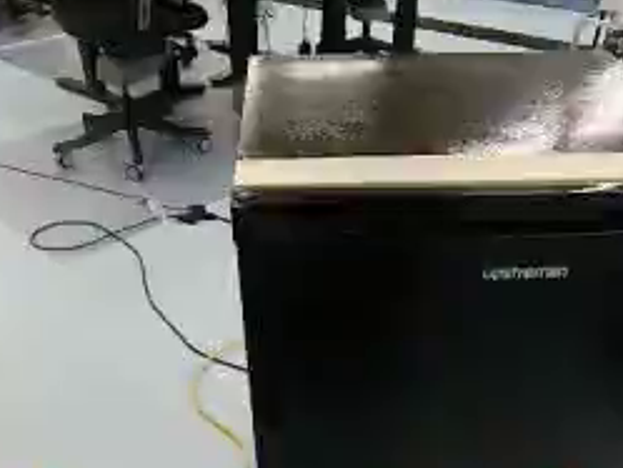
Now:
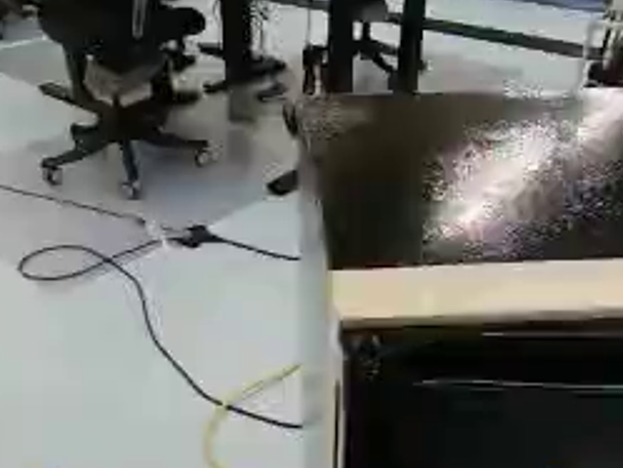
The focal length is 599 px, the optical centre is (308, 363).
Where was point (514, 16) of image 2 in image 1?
[515, 17]
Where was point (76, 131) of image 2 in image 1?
[87, 119]
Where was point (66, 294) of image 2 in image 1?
[73, 263]
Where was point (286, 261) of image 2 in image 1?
hidden
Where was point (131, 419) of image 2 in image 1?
[127, 368]
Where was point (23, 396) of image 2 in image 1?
[31, 348]
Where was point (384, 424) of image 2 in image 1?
[270, 262]
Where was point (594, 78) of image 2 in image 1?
hidden
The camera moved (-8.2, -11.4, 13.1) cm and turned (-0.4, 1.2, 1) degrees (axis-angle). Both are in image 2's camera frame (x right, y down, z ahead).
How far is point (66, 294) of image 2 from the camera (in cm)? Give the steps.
In image 1: (73, 263)
Lens distortion: small
With the camera's turn undone = (73, 263) rotated by (0.4, -1.2, -1) degrees = (56, 262)
Shift in y = 262 - 294 = -32 px
Pixels from centre = 262 - 363 = -101 px
Depth = (focal length * move down - pixels from centre * move ahead) / shift = (599 * (-11.4) - (-101) * 13.1) / (-32) = (-6828.6 - (-1323.1)) / (-32) = -5505.5 / (-32) = 172.0 cm
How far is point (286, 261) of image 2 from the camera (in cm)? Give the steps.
In image 1: hidden, so can't triangulate
Depth by eye: about 186.5 cm
